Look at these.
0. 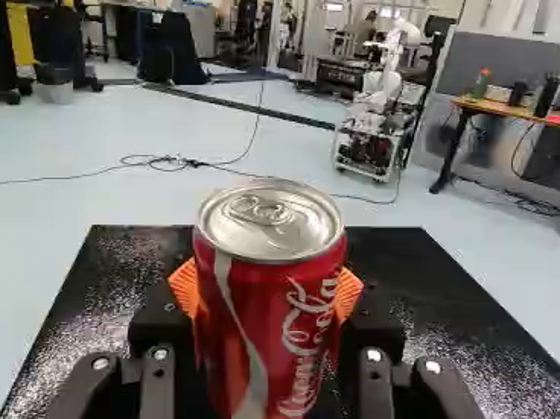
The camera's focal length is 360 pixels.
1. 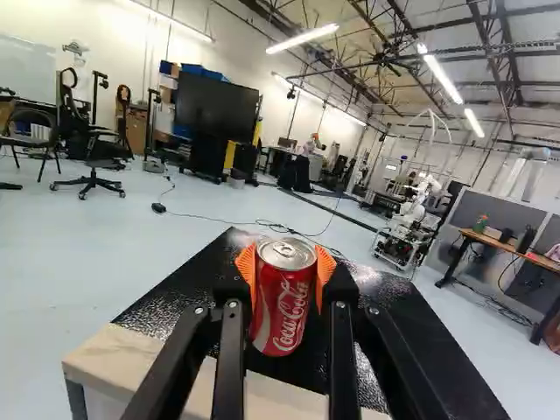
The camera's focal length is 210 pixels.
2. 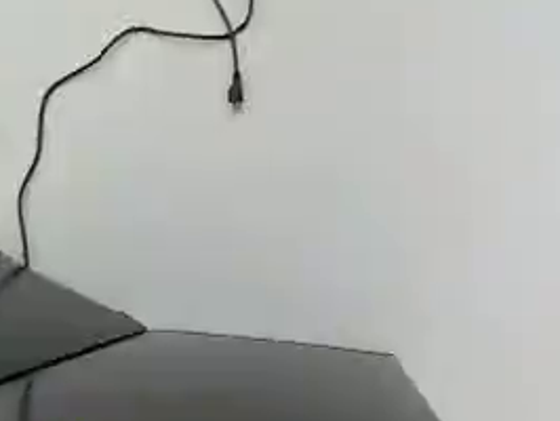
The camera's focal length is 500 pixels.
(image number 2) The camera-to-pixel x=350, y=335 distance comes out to 3.1 ft.
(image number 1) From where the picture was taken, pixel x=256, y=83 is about 19.4 ft away.
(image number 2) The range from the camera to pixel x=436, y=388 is 3.0 ft.
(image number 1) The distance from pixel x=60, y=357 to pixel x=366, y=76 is 25.6 ft.
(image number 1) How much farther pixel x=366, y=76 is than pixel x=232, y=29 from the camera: 3.3 ft.
